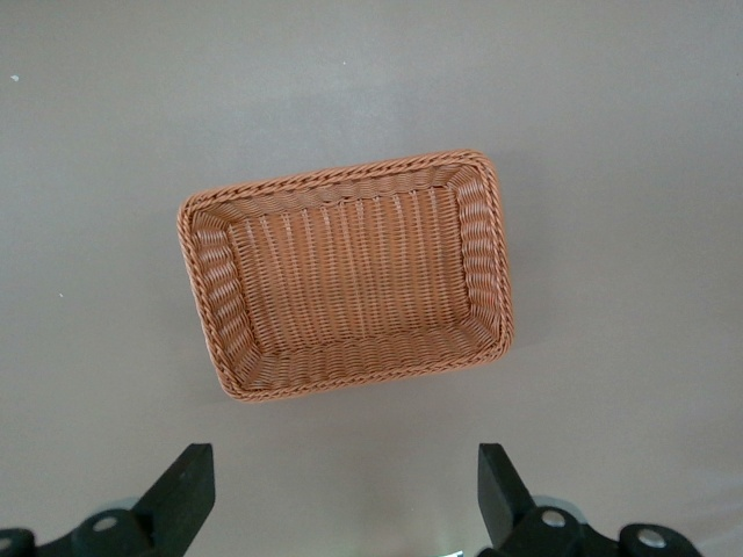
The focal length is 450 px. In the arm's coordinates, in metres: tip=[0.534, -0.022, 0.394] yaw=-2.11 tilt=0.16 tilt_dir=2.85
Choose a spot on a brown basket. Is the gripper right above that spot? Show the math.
Brown basket: pixel (354, 275)
Going straight down, the gripper lands at: (352, 256)
Offset right in the picture ≈ 0.002 m
Offset up in the picture ≈ -0.025 m
Picture right, in the arm's axes = (cos(yaw), sin(yaw)) = (cos(-2.11), sin(-2.11)) = (-0.513, -0.858)
Picture up, in the arm's axes = (-sin(yaw), cos(yaw)) = (0.858, -0.513)
Move = offset right × picture right + offset up × picture up = 0.002 × (-0.513, -0.858) + (-0.025) × (0.858, -0.513) = (-0.022, 0.011) m
Target = tip + move = (0.534, -0.022) + (-0.022, 0.011) = (0.512, -0.011) m
Distance to move = √((-0.022)² + 0.011²) = 0.025 m
Lined up (within 0.02 m)? 0.025 ≥ 0.02, so no
